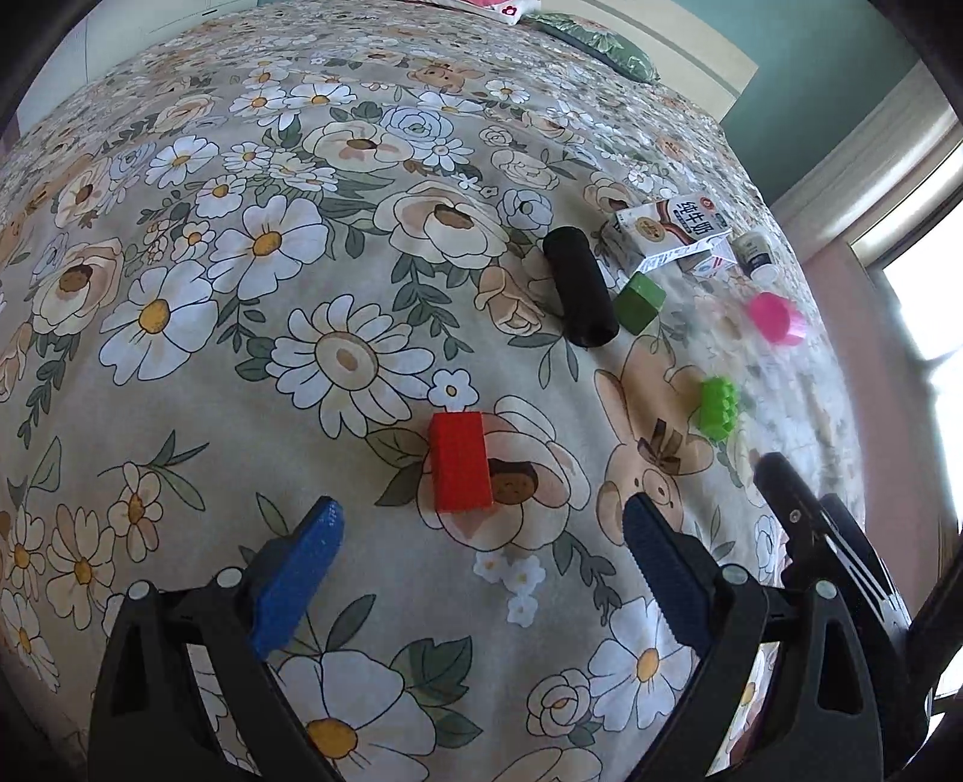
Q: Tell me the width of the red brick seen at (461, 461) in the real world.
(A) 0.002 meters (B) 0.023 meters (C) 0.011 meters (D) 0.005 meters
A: (B)
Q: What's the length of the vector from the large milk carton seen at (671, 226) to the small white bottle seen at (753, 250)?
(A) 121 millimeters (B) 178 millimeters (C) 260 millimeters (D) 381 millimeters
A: (C)
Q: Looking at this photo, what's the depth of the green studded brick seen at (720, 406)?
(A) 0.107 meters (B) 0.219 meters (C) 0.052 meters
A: (B)
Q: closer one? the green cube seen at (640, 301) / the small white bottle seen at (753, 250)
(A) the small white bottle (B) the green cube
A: (B)
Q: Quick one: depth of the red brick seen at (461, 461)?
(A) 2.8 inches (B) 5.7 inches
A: (B)
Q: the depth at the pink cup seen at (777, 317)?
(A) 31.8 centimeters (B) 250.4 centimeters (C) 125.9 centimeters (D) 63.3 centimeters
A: (A)
